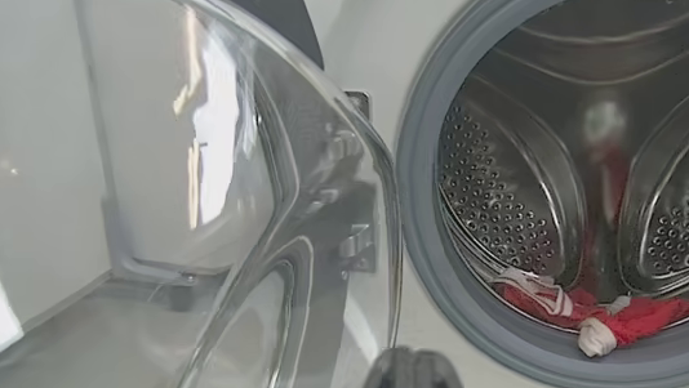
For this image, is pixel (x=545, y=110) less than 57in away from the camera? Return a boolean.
True
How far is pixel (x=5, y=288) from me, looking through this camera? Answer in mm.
Approximately 204mm.
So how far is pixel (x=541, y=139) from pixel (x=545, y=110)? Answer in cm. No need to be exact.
Approximately 4cm.
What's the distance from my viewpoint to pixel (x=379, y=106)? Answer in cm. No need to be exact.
Approximately 48cm.
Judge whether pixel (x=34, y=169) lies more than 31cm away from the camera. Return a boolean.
False
